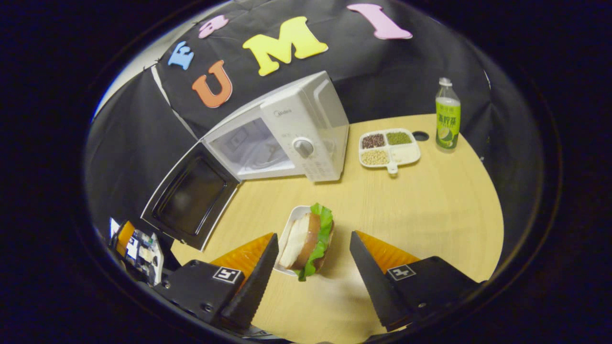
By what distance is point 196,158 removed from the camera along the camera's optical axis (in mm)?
404

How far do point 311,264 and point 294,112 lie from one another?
26.3 centimetres

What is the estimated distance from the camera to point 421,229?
7.88 inches

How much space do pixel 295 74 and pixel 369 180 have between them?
1.963 ft

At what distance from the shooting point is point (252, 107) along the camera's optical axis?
280mm

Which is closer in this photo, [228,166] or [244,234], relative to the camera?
[244,234]

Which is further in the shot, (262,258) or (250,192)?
(250,192)

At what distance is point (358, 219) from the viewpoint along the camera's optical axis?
282mm

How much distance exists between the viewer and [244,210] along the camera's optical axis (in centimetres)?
44.5

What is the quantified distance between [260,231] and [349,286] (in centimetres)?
26.3

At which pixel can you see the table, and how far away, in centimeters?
[431,210], 21.3 centimeters

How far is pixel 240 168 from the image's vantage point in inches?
21.59

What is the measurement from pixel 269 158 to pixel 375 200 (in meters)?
0.368

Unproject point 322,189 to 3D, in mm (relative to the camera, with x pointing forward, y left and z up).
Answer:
(386, -36, -41)

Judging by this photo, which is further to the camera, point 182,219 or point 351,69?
point 351,69

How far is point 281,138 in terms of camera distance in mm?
302

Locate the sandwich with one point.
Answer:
[308, 239]

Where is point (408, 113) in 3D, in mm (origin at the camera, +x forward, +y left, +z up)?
(516, -436, 308)

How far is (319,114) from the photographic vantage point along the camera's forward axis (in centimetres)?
28.1
